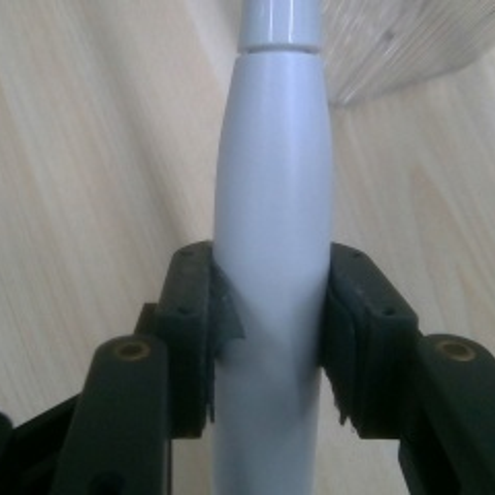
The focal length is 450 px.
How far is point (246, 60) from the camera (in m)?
0.082
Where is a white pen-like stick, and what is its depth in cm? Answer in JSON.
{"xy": [273, 207], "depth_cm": 8.4}
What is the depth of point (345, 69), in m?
0.167
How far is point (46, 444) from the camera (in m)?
0.065
